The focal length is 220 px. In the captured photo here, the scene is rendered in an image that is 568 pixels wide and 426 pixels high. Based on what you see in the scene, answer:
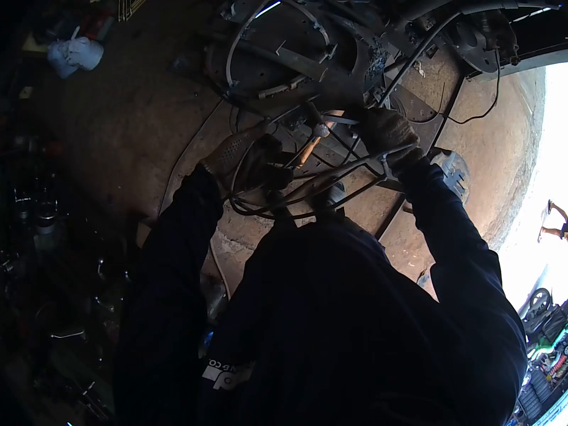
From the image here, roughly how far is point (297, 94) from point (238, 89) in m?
0.115

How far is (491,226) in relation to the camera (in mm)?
1398

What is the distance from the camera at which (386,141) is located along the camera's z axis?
0.314m

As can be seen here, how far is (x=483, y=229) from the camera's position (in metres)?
1.375

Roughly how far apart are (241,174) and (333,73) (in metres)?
0.264

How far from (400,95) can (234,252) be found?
127.6 cm

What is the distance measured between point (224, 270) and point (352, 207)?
944 mm

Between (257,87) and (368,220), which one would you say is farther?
(368,220)

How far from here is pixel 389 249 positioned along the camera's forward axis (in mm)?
1296

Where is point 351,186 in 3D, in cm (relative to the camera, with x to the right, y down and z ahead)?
(38.4, -15.4, 121.0)

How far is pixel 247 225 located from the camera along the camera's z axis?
1.351 metres

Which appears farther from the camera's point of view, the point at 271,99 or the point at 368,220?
the point at 368,220

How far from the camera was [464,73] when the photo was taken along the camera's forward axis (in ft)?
3.084

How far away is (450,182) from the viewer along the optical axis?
76.1 centimetres

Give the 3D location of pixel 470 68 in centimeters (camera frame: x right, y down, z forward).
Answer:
(139.4, -114.9, 91.5)

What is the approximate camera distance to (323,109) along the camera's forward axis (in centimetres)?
37.1

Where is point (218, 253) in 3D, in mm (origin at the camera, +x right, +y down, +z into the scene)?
(-436, 263, 1397)

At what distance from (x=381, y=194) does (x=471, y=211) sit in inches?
34.94

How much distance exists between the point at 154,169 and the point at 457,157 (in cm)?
178.8

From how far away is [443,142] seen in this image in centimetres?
110.0
